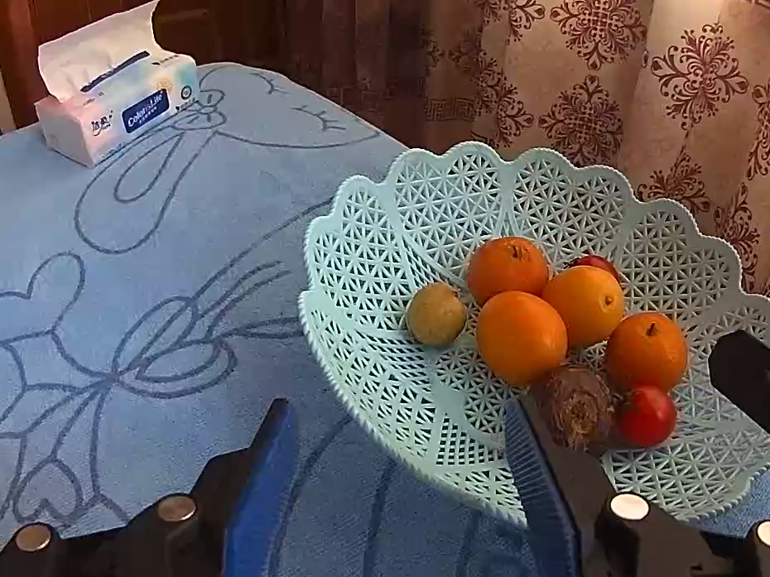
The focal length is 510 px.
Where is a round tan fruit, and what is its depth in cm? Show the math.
Position in the image: (437, 313)
Edges: (417, 291), (453, 339)
Apparent size = √((453 - 417)² + (339 - 291)²) = 60 px
Real size ≈ 2.7 cm
Distance = focal length × real size / apparent size = 510 × 2.7 / 60 = 22.9 cm
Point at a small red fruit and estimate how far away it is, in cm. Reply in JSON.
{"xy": [648, 414], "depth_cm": 18.4}
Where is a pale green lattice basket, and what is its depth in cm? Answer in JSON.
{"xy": [432, 406], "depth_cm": 20.7}
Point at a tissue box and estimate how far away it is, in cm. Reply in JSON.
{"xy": [142, 93], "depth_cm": 36.0}
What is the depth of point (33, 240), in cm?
27.3
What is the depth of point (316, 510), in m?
0.175
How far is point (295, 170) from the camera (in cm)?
33.8
